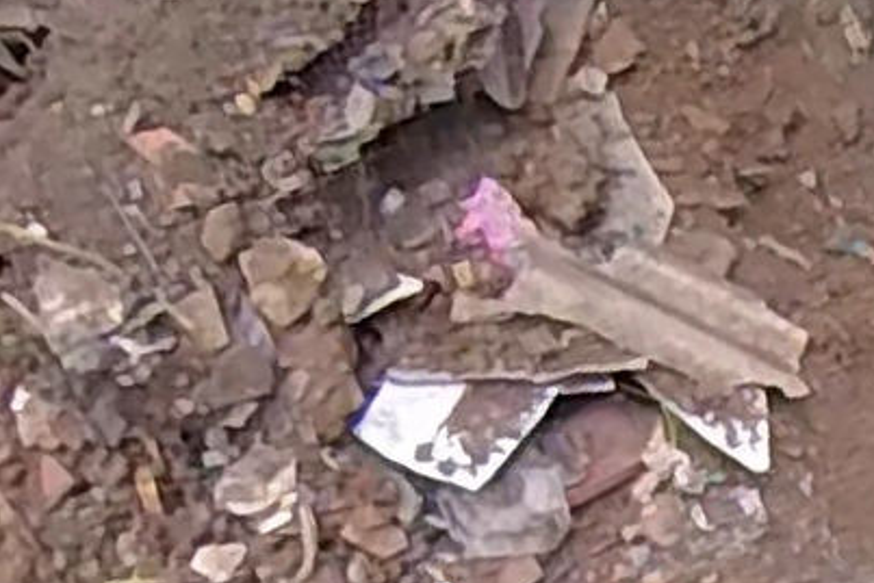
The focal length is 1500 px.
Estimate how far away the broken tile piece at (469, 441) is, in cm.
157.4
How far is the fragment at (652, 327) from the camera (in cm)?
162.4
